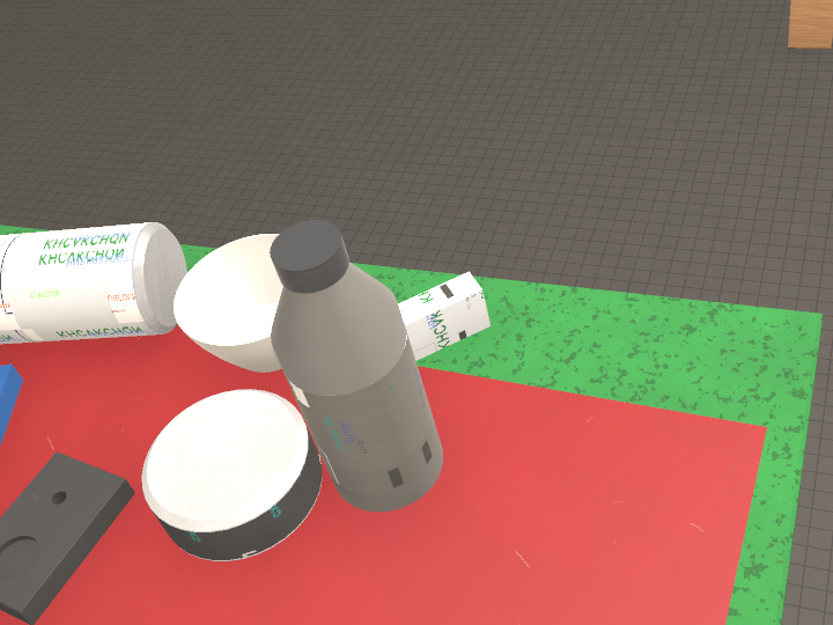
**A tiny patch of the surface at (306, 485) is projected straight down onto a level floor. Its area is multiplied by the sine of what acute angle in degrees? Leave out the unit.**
0

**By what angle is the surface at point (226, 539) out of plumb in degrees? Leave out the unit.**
0

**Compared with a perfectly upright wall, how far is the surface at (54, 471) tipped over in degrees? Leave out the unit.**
90

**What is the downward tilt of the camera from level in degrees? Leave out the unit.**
45

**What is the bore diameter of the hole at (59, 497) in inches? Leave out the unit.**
0.3

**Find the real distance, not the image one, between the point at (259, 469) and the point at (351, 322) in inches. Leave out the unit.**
4.3

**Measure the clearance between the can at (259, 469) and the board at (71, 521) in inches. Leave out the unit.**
0.7

